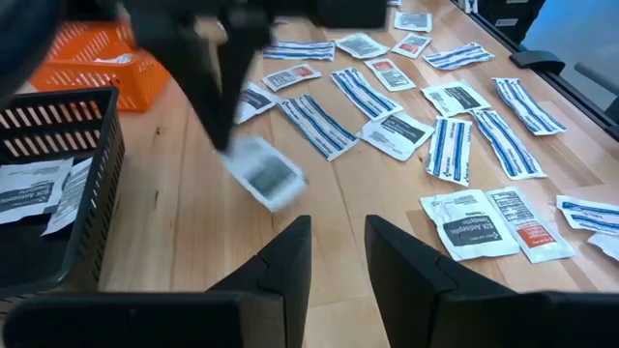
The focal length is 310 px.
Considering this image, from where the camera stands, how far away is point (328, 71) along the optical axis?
1.167 ft

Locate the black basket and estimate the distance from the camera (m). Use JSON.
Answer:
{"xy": [58, 209], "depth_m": 0.211}

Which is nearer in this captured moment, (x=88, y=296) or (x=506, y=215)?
(x=88, y=296)

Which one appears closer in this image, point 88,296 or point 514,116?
point 88,296

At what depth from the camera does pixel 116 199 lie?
23.2 centimetres

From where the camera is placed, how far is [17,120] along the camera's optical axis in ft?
0.74

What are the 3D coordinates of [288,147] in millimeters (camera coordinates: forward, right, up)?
(274, -20, 26)

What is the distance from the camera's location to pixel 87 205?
0.558 feet

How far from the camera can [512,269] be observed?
0.679 feet

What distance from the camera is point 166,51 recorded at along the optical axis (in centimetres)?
15.5

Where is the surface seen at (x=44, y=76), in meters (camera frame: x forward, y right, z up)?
(0.261, -0.224, 0.084)

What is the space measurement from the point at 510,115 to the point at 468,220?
0.508 ft

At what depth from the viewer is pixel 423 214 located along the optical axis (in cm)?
23.3

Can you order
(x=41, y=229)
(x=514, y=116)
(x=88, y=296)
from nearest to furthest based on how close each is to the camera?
(x=88, y=296) < (x=41, y=229) < (x=514, y=116)

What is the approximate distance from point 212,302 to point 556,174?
319 mm

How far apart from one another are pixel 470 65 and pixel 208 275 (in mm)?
373

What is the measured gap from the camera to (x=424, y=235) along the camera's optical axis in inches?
8.70

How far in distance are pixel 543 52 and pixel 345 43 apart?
24.7cm
